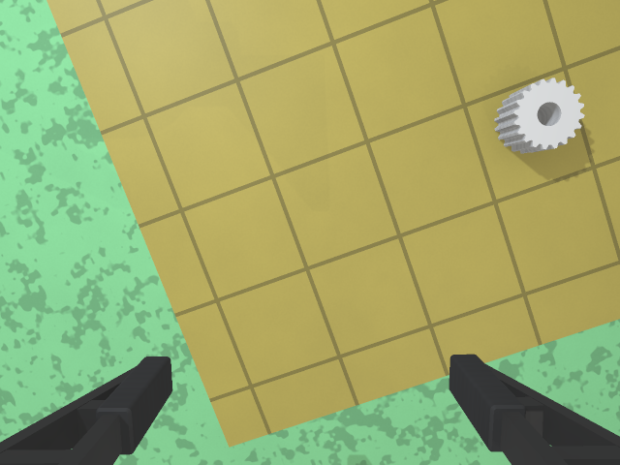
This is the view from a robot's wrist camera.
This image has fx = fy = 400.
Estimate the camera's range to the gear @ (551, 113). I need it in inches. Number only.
6.2
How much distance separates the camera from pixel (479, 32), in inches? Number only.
6.5
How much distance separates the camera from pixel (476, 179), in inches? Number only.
6.7
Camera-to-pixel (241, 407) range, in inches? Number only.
7.3
